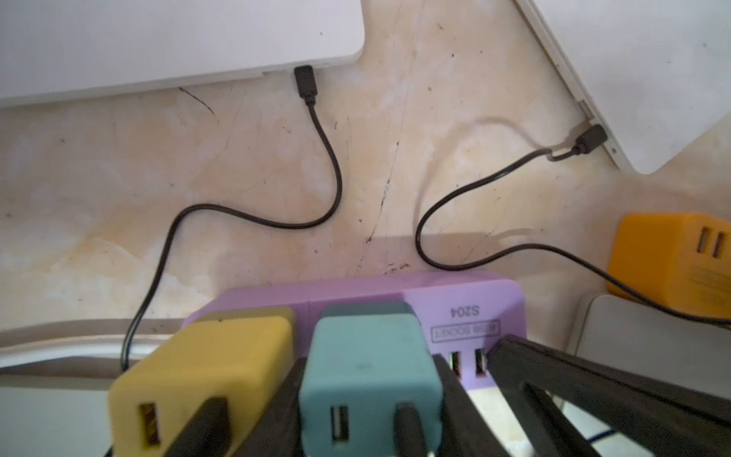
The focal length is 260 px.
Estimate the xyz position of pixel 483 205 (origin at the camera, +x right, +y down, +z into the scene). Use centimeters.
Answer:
(6.8, -1.2, 15.2)

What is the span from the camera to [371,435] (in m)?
0.075

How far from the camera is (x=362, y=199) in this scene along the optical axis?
0.146 m

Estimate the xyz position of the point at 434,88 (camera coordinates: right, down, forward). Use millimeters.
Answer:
(38, -74, 147)

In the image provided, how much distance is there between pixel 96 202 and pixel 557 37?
26.1 cm

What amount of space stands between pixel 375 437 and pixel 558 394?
0.078 m

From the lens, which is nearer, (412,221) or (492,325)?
(492,325)

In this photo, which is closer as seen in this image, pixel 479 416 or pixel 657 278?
pixel 479 416

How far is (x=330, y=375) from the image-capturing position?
3.02 inches

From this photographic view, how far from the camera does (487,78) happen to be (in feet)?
0.489

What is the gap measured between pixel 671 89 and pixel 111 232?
316 millimetres

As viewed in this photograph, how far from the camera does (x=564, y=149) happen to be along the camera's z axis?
0.506ft

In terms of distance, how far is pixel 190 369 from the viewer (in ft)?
0.254

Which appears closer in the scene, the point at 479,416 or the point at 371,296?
the point at 479,416

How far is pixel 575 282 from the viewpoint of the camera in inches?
6.22

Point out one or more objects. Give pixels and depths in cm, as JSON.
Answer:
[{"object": "teal charger", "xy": [367, 348], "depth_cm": 9.0}]

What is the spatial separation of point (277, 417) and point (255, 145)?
12.1 centimetres

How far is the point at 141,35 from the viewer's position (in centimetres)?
12.1
